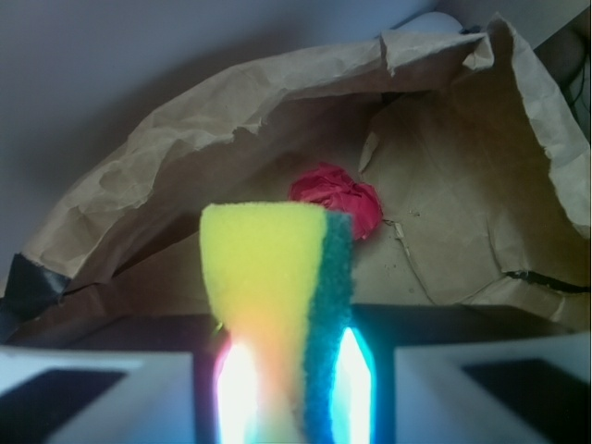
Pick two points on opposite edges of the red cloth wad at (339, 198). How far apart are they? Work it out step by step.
Physical span ≈ 6.1 cm
Edge pixels: (302, 175), (379, 223)
Apparent span = √((379 − 302)² + (223 − 175)²) = 91 px
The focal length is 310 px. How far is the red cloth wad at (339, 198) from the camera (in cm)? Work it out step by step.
Depth = focal length × physical span / apparent span = 310 × 6.1 / 91 = 20.8 cm
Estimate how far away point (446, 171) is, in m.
0.24
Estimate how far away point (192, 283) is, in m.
0.23
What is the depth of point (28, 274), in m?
0.11
